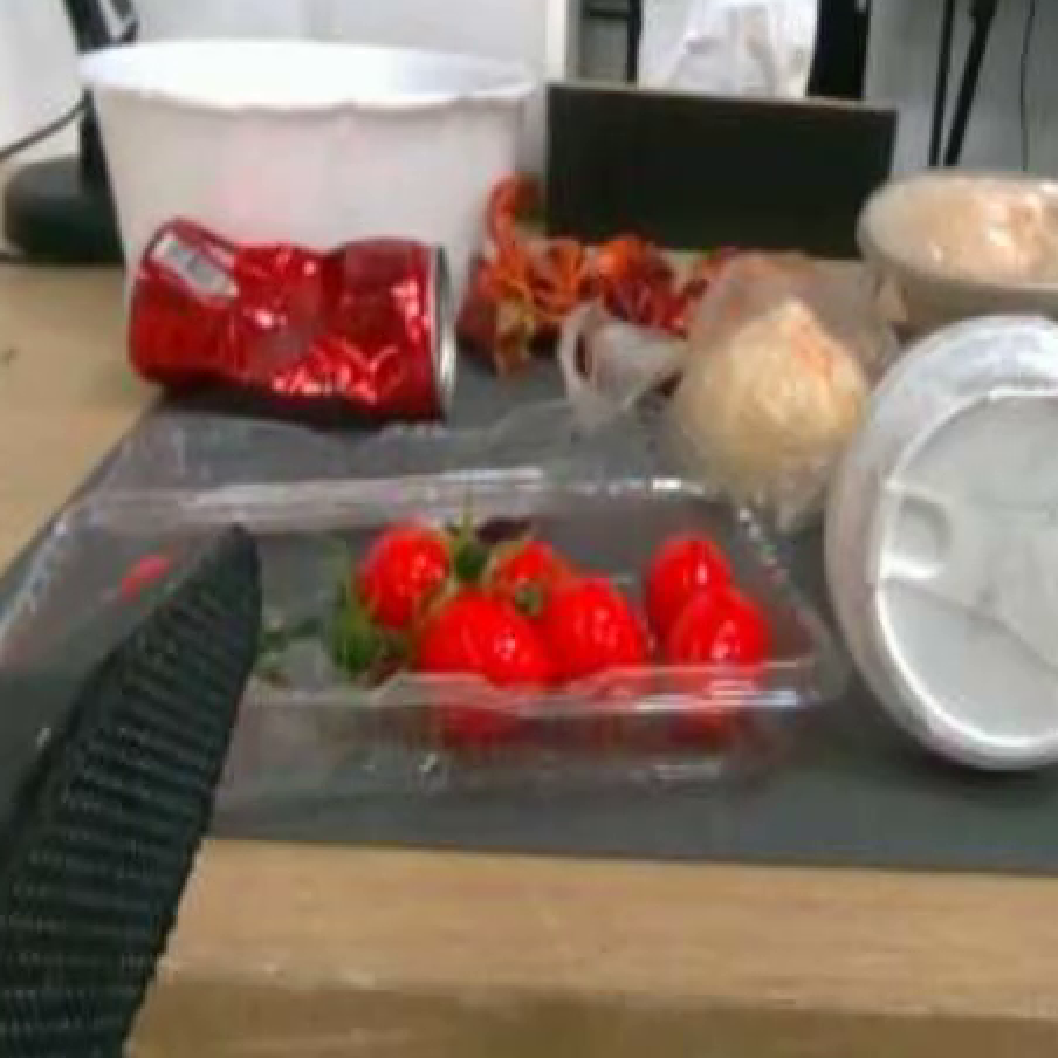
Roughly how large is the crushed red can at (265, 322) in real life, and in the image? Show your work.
Real size ≈ 12.7 cm
Opposite edges: (129, 309), (453, 340)
Size in pixels = √((453 − 129)² + (340 − 309)²) = 325 px
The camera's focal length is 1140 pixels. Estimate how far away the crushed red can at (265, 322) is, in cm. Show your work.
Depth = focal length × real size ÷ size in pixels = 1140 × 12.7 ÷ 325 = 44.5 cm
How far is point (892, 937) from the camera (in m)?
0.239
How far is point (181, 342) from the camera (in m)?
0.439
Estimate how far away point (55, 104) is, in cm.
80.6
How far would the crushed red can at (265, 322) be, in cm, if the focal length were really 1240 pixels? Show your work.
Depth = focal length × real size ÷ size in pixels = 1240 × 12.7 ÷ 325 = 48.5 cm
